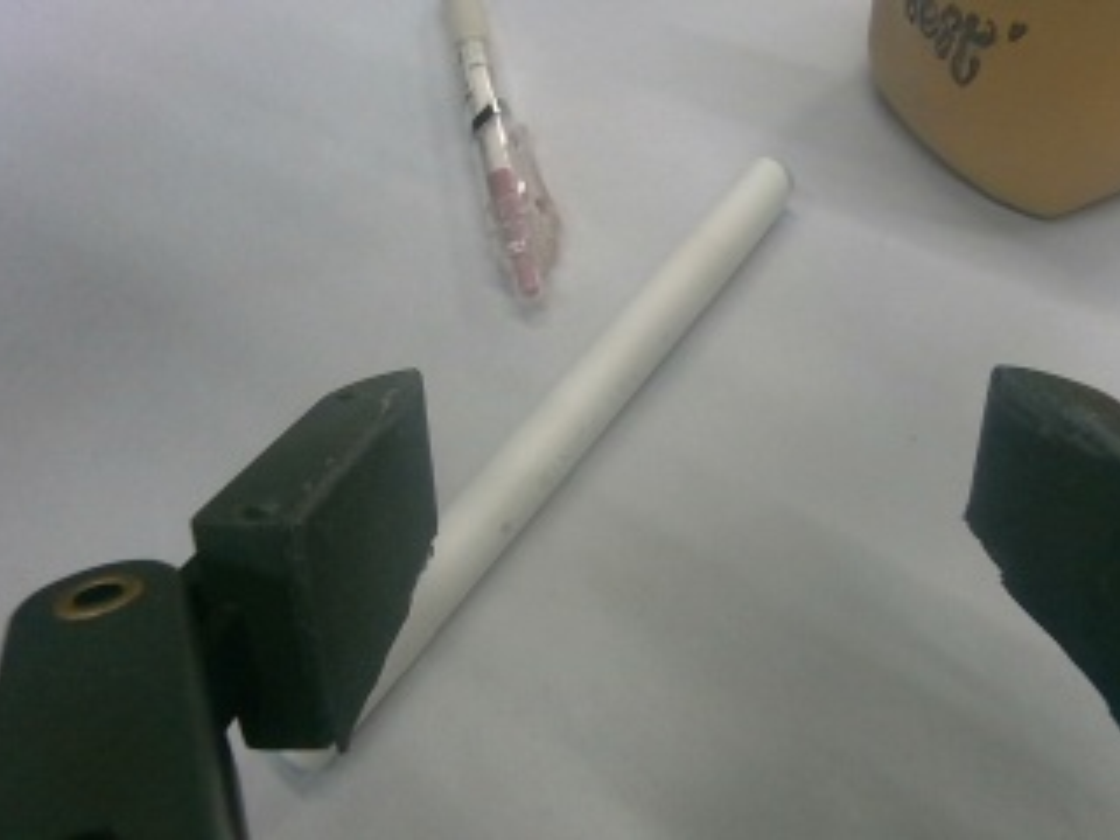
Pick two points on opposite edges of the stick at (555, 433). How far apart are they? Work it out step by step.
Real size: about 1.2 cm
Edges: (533, 415), (581, 455)
Size in pixels = sqrt((581 - 533)^2 + (455 - 415)^2) = 62 px
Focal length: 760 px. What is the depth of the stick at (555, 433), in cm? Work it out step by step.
Distance from the camera = focal length * real size / size in pixels = 760 * 1.2 / 62 = 14.7 cm
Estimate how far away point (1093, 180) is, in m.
0.151
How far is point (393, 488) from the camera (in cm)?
8.4
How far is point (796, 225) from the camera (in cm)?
17.0
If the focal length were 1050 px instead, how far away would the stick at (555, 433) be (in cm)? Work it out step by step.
Distance from the camera = focal length * real size / size in pixels = 1050 * 1.2 / 62 = 20.3 cm
